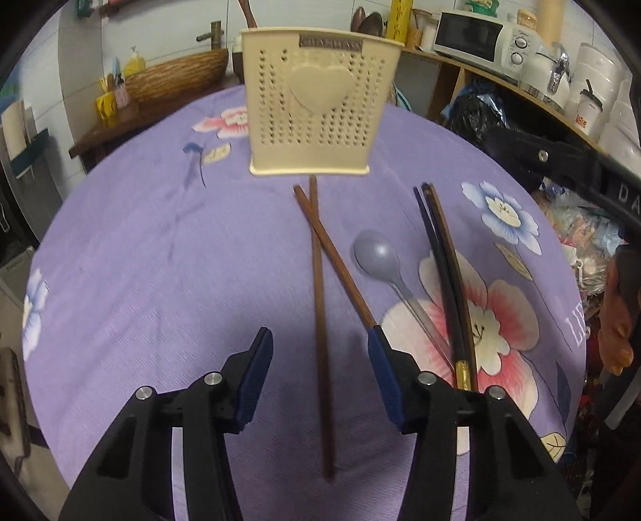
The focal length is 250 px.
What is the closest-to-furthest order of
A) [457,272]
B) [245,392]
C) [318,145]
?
[245,392], [457,272], [318,145]

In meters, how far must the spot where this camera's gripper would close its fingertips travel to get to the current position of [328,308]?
0.028

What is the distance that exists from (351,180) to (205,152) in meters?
0.191

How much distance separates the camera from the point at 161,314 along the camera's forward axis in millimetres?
138

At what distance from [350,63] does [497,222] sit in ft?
0.791

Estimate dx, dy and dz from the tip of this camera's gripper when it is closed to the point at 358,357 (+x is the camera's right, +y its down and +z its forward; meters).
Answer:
(0.022, 0.017, 0.007)

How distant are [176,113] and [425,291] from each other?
53.5cm

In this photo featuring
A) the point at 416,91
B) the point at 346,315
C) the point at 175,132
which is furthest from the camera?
the point at 416,91

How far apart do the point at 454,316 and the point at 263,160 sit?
224 millimetres

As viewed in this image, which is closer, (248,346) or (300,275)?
(248,346)

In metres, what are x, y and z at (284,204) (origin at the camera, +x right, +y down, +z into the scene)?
(-0.032, -0.057, 0.213)

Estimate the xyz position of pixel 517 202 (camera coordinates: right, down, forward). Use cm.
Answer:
(31.3, -10.6, 28.7)

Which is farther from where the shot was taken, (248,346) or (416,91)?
(416,91)

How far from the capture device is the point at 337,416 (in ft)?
0.380

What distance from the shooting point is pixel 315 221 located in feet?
0.639

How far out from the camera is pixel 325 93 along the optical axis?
6.93 inches

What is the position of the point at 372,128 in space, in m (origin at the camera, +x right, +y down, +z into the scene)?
(0.052, -0.140, 0.213)

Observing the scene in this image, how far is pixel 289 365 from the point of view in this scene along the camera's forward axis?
0.431 ft

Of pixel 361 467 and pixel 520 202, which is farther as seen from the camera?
pixel 520 202

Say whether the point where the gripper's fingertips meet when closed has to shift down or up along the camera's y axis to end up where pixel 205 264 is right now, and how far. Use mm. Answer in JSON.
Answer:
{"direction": "up", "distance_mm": 38}

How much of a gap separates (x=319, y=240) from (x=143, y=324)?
0.144m

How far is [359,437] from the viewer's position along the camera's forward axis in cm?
10.9

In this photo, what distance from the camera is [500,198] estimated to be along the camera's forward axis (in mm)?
282

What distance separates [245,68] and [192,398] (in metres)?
0.226

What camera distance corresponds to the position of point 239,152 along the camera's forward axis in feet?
0.874

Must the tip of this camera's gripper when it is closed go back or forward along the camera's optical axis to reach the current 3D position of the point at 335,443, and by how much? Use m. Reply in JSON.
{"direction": "back", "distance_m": 0.024}

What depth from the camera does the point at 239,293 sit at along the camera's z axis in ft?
0.509
